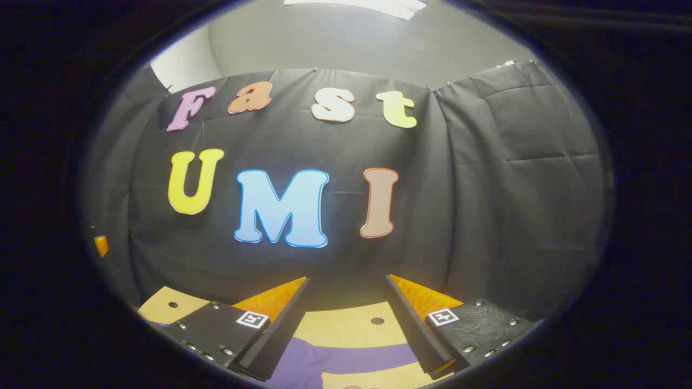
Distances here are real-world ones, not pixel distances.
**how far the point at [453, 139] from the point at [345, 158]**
72.3 cm

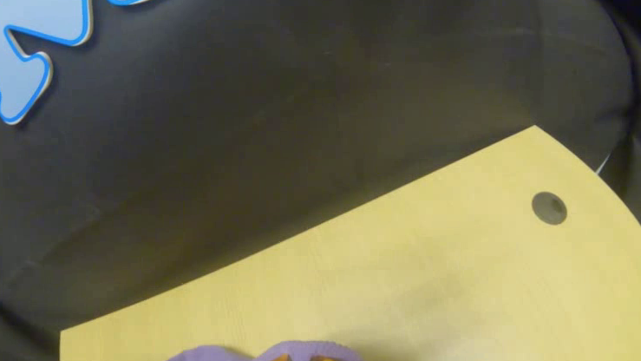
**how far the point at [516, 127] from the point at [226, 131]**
48.8 cm

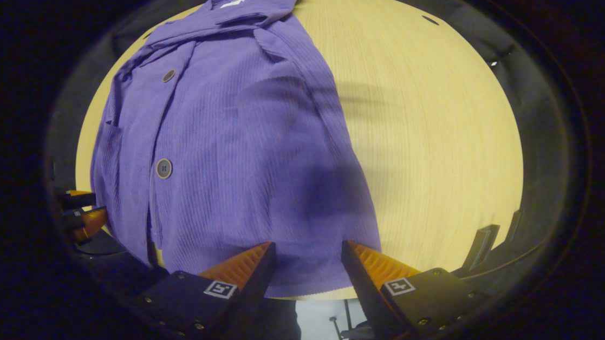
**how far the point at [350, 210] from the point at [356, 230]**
2.0 cm

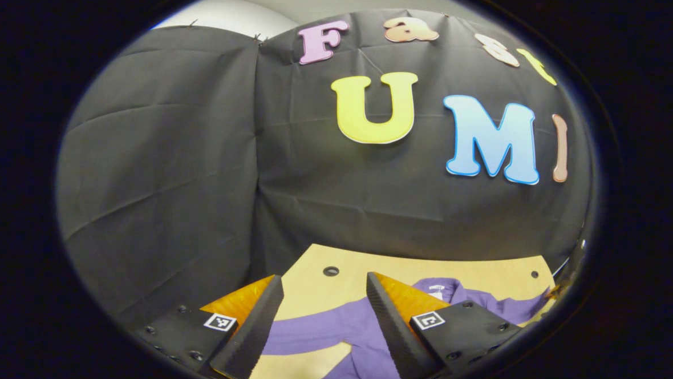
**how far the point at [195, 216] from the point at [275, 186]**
47.7 cm

